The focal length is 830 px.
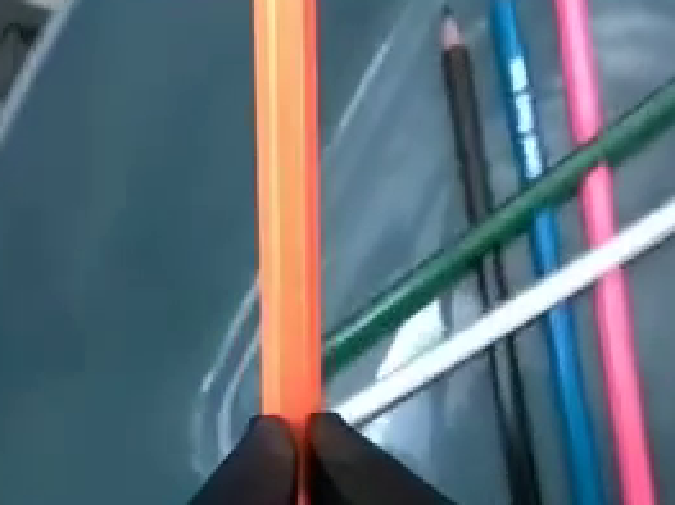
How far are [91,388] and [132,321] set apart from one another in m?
0.020

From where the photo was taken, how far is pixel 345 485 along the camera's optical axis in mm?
83

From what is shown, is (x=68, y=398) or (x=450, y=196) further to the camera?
(x=450, y=196)

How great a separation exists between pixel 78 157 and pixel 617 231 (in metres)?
0.146

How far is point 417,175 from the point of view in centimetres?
24.9

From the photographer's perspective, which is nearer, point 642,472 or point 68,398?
point 68,398

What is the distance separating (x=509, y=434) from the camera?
23.0 cm

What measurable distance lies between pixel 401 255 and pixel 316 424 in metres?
0.148

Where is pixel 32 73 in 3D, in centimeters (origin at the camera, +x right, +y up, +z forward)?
(-5.8, 3.4, 15.2)

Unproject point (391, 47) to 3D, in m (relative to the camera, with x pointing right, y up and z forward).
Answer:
(0.015, 0.060, 0.256)

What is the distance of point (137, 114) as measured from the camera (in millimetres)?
180

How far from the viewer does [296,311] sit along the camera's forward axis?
10.5cm

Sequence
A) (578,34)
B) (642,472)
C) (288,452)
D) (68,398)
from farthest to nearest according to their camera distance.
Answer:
(578,34)
(642,472)
(68,398)
(288,452)

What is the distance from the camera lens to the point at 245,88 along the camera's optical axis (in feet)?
0.691

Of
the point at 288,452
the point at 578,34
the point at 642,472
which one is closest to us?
the point at 288,452

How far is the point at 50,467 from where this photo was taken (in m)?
0.184

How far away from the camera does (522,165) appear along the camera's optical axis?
242mm

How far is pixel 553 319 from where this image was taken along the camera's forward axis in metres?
0.232

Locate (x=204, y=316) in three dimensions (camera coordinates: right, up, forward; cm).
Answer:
(-3.9, -1.8, 23.5)

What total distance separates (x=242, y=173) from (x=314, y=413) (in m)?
0.129

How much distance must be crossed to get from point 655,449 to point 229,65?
0.146 meters

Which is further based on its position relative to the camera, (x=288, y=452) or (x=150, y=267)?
(x=150, y=267)
